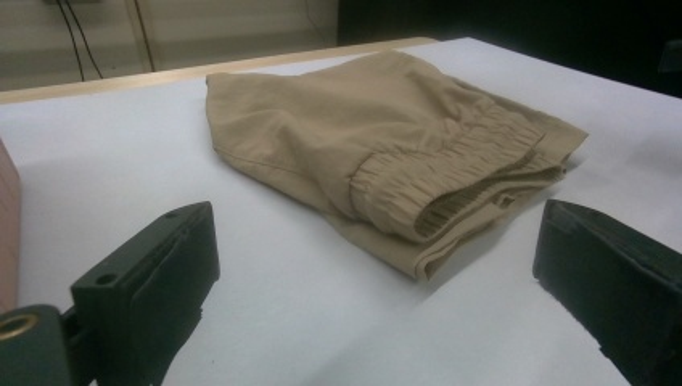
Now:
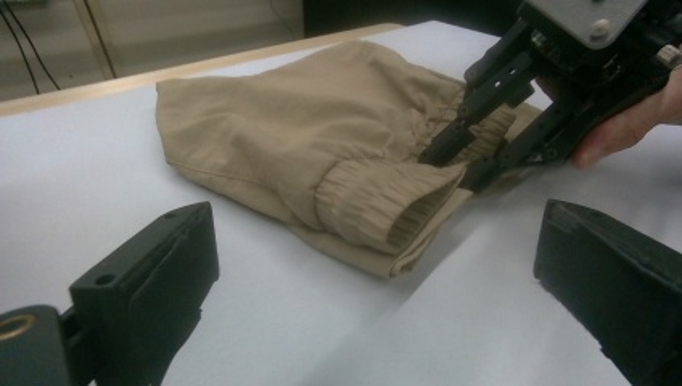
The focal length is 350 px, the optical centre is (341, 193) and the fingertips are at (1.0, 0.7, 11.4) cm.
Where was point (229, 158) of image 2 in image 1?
[274, 150]
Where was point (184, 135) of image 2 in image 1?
[232, 127]
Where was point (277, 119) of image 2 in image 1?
[317, 117]
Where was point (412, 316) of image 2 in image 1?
[431, 313]
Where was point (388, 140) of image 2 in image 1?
[422, 138]
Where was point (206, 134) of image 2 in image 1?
[254, 128]
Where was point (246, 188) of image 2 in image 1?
[289, 178]
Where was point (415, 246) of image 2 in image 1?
[442, 245]
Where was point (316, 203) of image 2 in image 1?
[351, 190]
